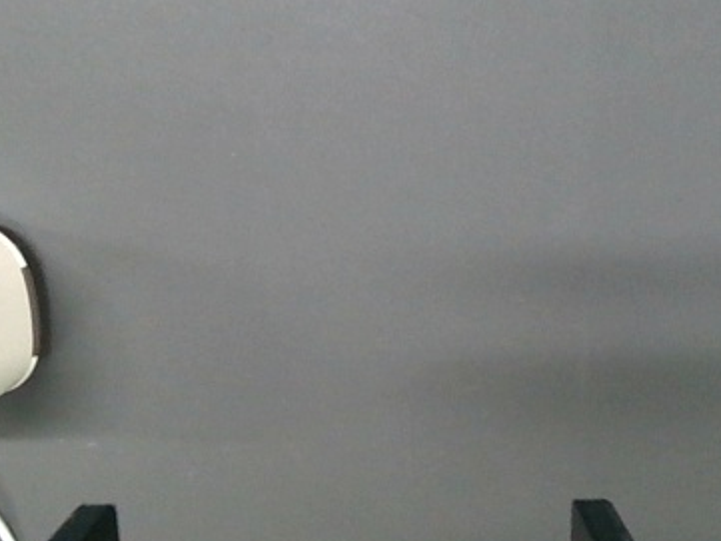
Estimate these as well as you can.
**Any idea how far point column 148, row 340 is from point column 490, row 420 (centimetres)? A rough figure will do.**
26 cm

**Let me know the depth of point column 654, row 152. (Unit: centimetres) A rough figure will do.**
50 cm

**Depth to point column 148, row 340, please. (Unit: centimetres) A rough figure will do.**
59 cm

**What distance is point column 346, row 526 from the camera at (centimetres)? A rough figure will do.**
61 cm

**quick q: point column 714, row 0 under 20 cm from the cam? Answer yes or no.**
No

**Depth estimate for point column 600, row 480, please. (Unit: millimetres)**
567 mm

